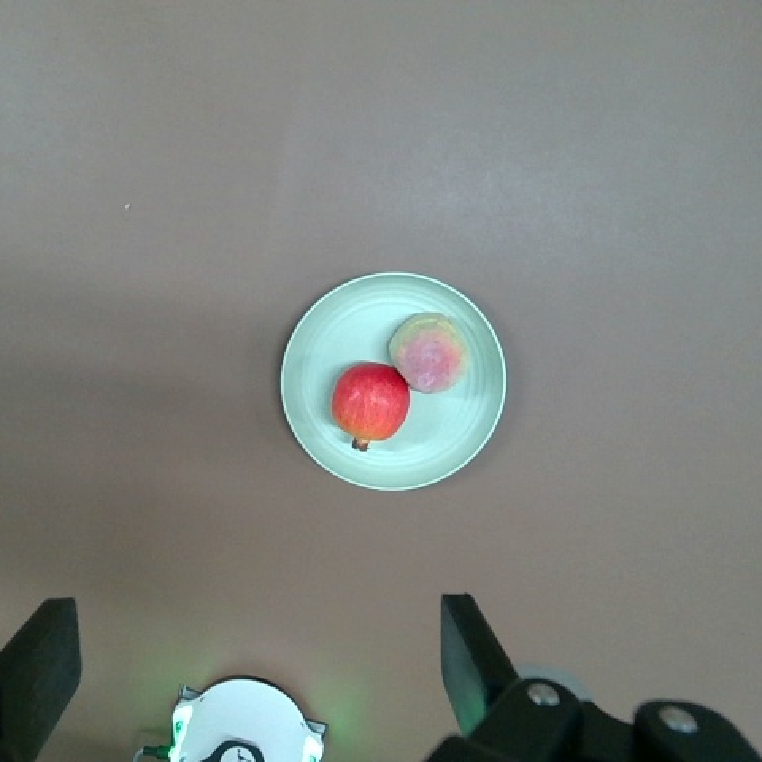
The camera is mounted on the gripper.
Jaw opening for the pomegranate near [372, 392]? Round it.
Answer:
The estimated width of the pomegranate near [372, 392] is 8 cm.
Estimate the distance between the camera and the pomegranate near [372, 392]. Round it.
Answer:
The pomegranate near [372, 392] lies at roughly 58 cm from the camera.
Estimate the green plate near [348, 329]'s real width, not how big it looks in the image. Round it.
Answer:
From the image, the width of the green plate near [348, 329] is estimated at 23 cm.
